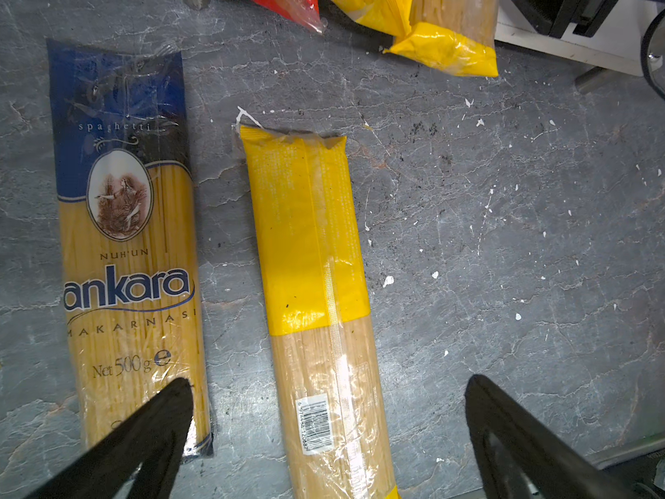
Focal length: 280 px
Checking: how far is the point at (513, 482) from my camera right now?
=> I'd estimate 8.1cm.
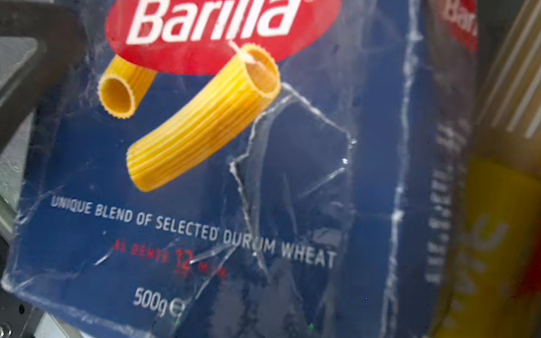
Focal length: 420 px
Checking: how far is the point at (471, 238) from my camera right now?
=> I'd estimate 15.1cm.
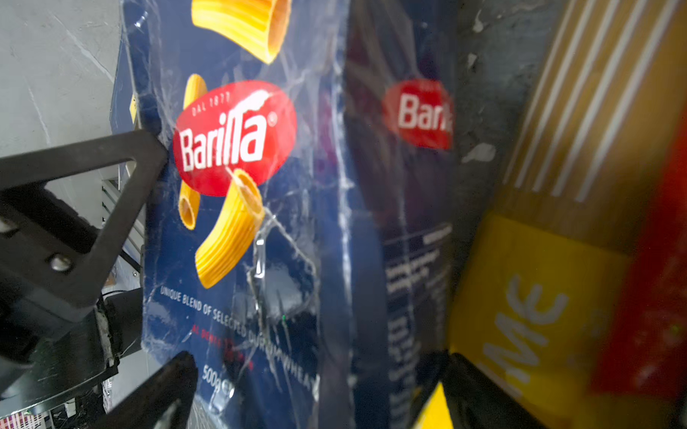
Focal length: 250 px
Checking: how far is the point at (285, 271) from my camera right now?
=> I'd estimate 7.3cm.
